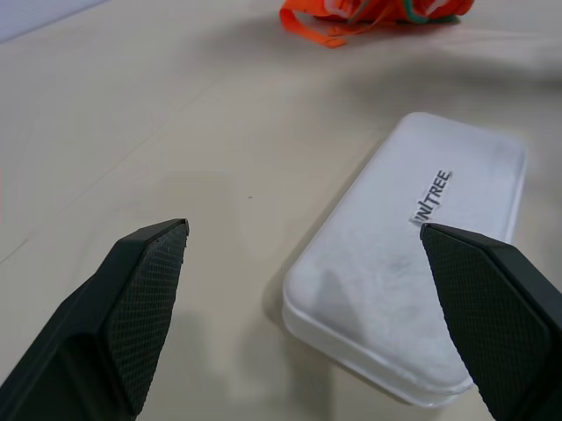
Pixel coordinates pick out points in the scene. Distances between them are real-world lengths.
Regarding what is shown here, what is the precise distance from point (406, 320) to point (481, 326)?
6.3cm

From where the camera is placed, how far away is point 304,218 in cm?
21.2

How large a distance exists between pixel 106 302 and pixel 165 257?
0.080ft

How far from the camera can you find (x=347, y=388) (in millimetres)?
145

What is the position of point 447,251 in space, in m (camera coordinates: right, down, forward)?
(0.043, 0.010, 0.088)

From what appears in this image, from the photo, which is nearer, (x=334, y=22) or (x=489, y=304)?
(x=489, y=304)

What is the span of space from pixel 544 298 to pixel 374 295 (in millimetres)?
83

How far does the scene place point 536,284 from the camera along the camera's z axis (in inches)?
2.55

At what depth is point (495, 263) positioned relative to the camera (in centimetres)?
7.1

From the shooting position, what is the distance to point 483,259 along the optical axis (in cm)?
7.3

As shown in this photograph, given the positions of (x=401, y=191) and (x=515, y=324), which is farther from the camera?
(x=401, y=191)

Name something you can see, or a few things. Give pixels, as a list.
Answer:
- box (414, 264)

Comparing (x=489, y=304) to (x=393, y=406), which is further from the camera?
(x=393, y=406)

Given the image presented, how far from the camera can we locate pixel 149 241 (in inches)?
3.06

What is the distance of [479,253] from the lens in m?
0.074

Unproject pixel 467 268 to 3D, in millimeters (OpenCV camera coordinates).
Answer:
(43, 13, 79)

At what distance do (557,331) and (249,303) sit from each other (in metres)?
0.135

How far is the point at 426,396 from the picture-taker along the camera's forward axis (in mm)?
124
